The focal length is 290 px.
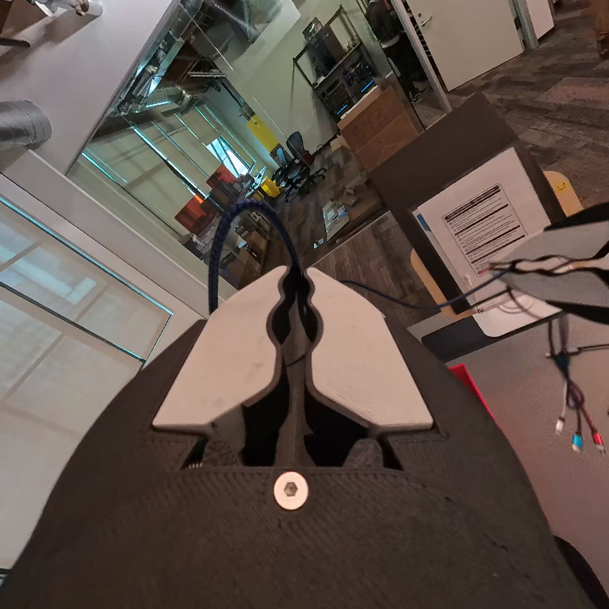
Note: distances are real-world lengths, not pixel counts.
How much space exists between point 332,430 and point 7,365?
3.00 metres

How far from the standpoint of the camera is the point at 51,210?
9.199 feet

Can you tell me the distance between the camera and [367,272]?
103.77 inches

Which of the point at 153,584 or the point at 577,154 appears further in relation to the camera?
the point at 577,154

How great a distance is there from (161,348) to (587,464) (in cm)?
324.4

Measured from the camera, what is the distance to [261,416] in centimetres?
7.1

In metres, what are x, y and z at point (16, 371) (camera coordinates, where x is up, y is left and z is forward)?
(-0.487, 2.129, 2.118)

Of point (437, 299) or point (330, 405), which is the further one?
point (437, 299)

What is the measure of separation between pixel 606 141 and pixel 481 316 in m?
1.96

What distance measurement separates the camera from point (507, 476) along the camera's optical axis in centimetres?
5.8

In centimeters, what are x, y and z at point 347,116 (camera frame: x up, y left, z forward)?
(195.2, -43.8, 289.5)

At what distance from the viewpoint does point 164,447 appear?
0.201ft

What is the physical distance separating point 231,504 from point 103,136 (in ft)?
17.77

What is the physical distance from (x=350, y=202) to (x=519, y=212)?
117.07 inches

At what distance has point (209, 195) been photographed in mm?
4450

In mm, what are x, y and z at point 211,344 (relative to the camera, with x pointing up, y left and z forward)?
(-12, 28, 86)

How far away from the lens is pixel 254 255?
171.39 inches

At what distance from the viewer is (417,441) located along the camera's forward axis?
6.3 centimetres

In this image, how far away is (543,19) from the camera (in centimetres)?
292.9

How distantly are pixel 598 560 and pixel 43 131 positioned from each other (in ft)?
12.60

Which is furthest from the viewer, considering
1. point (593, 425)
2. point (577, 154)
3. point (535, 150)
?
point (535, 150)

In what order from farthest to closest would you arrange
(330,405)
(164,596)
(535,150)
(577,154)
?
1. (535,150)
2. (577,154)
3. (330,405)
4. (164,596)
